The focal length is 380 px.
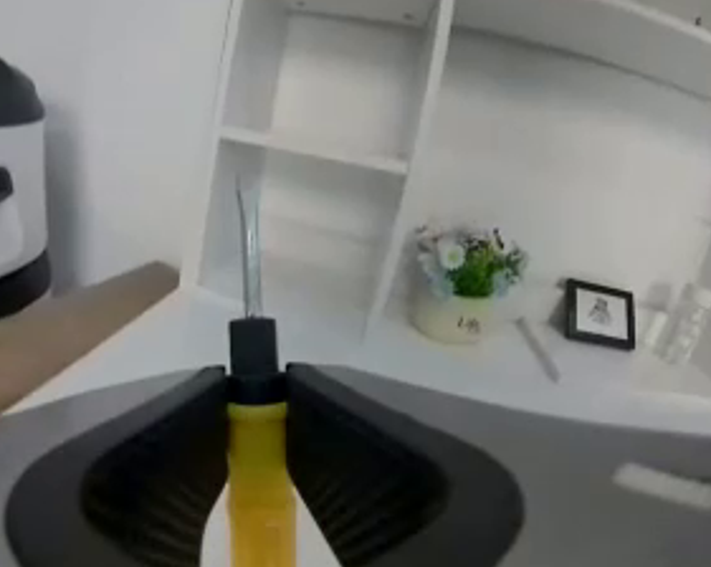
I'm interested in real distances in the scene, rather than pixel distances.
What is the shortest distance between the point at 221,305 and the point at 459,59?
0.581 metres

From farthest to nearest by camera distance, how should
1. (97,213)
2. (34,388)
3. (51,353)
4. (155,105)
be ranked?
(97,213), (155,105), (51,353), (34,388)

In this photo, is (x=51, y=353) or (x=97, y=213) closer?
(x=51, y=353)

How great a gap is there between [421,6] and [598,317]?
630mm

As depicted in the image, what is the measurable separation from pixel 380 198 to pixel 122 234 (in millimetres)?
612

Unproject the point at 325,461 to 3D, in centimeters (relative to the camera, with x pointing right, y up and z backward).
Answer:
(-0.7, -4.8, -10.3)

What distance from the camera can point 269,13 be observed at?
0.494 metres

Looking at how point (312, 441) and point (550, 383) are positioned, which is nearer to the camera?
point (312, 441)

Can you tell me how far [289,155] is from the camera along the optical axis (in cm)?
69.7

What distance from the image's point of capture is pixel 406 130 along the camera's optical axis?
2.177 feet

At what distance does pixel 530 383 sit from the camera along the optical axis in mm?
575

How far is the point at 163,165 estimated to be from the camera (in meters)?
0.724

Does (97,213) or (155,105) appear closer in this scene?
(155,105)

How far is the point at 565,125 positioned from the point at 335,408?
0.733 m

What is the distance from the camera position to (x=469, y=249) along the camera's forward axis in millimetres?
576

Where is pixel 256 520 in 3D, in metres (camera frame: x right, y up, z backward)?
(-0.028, -0.079, -0.119)

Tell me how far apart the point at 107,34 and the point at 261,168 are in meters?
0.510

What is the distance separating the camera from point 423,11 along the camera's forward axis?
1.615 feet

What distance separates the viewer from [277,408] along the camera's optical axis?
11.3cm

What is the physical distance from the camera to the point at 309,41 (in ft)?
2.008

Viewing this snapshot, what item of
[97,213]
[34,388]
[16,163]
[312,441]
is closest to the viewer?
[312,441]

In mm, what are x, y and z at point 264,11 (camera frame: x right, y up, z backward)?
(-122, 408, -467)

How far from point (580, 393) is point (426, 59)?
0.529 m
